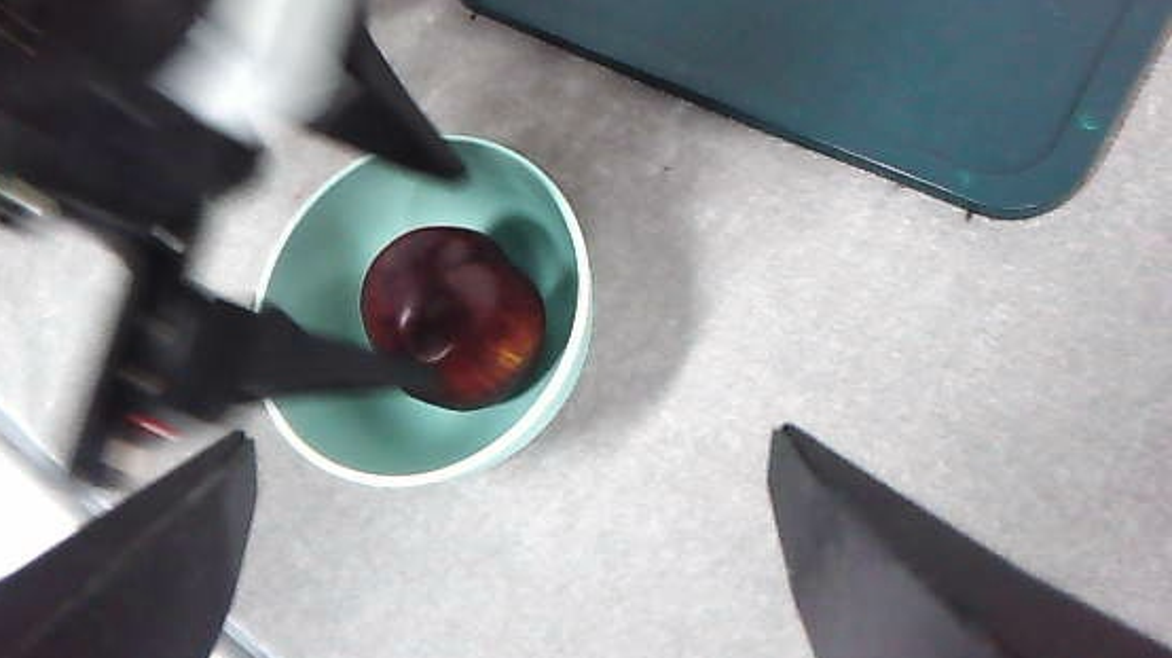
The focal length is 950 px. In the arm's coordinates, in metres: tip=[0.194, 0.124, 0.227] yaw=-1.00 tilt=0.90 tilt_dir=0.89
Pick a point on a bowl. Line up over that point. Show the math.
Bowl: at (328, 299)
Going straight down, the gripper lands at: (755, 609)
Offset right in the image ≈ -0.139 m
Offset up in the image ≈ 0.107 m
Image right, in the arm's axes = (cos(yaw), sin(yaw)) = (cos(-1.00), sin(-1.00)) = (0.540, -0.841)
Image up, in the arm's axes = (-sin(yaw), cos(yaw)) = (0.841, 0.540)
Move = offset right * image right + offset up * image up = -0.139 * (0.540, -0.841) + 0.107 * (0.841, 0.540) = (0.015, 0.175) m
Target = tip + move = (0.194, 0.124) + (0.015, 0.175) = (0.209, 0.299) m
Distance to move = sqrt(0.015^2 + 0.175^2) = 0.176 m
Lined up to begin with (within 0.02 m)? 0.176 >= 0.02, so no
